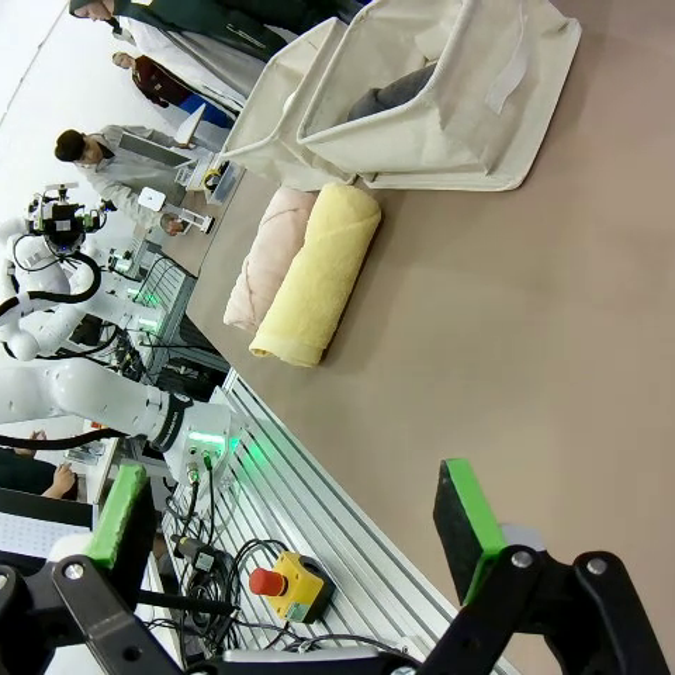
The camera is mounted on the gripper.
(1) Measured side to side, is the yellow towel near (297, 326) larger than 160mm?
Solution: no
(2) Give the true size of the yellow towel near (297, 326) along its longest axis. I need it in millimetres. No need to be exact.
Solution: 208mm
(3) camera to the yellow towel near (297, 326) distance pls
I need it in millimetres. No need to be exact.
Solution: 559mm
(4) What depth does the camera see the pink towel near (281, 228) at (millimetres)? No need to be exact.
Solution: 696mm
